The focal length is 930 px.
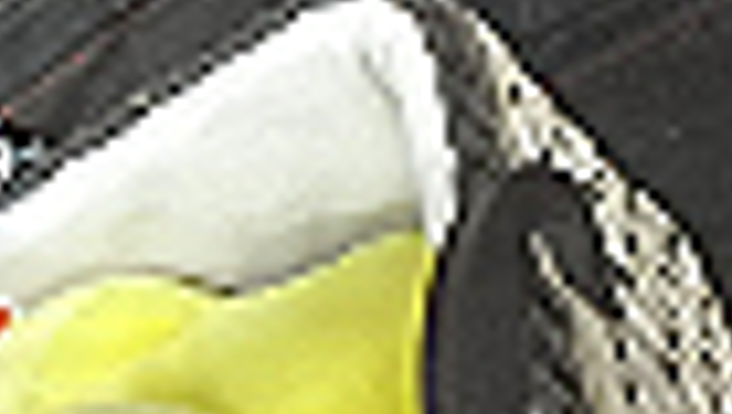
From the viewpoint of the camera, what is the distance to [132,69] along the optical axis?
0.950 meters

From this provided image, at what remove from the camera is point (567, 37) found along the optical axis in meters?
0.676

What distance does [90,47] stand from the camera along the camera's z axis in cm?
100.1

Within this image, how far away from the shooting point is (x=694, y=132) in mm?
616

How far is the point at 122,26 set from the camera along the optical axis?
0.974 m
